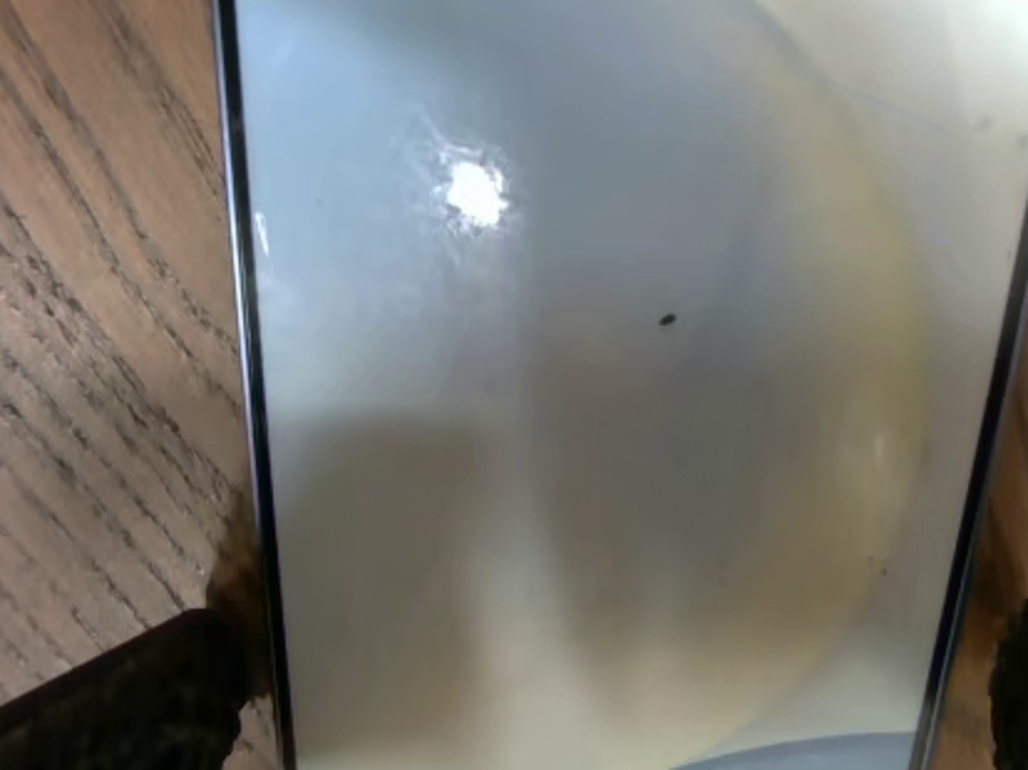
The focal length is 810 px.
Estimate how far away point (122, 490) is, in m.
0.094
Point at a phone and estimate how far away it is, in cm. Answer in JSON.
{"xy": [641, 155], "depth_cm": 7.9}
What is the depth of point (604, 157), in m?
0.079
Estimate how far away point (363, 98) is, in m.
0.078
